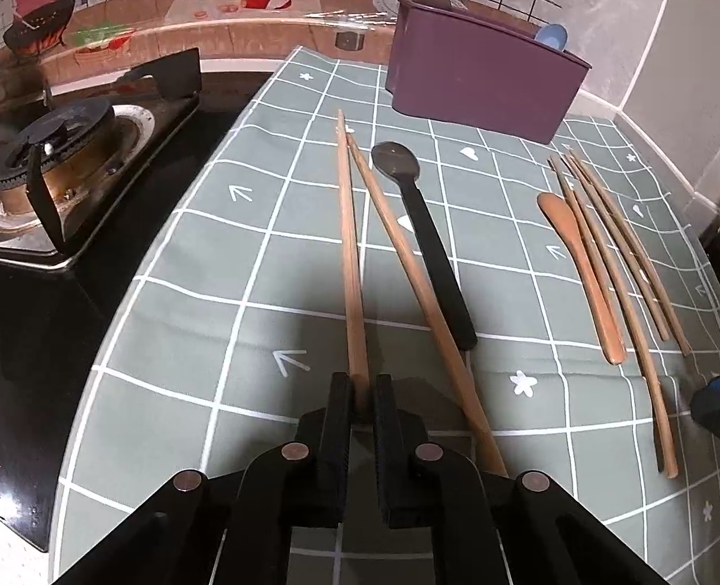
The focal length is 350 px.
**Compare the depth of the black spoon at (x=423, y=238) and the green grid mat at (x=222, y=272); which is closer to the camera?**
The green grid mat

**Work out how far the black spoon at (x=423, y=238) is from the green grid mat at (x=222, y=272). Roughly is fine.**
11 cm

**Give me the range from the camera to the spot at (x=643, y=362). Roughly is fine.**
15 cm

